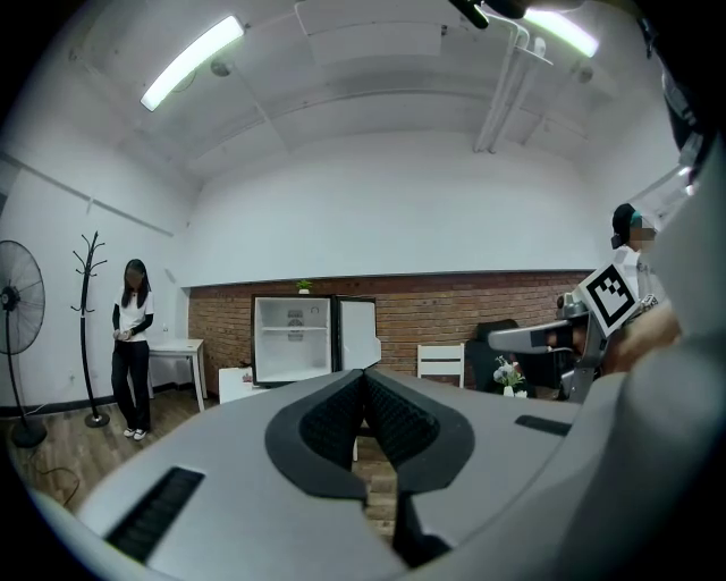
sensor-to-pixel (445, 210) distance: 1.33 meters
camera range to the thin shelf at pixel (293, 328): 0.97 meters
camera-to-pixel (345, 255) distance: 1.40 meters
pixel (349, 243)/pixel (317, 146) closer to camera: pixel (349, 243)
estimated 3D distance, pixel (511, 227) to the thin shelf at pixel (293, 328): 1.96 meters
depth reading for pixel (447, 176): 1.38 meters
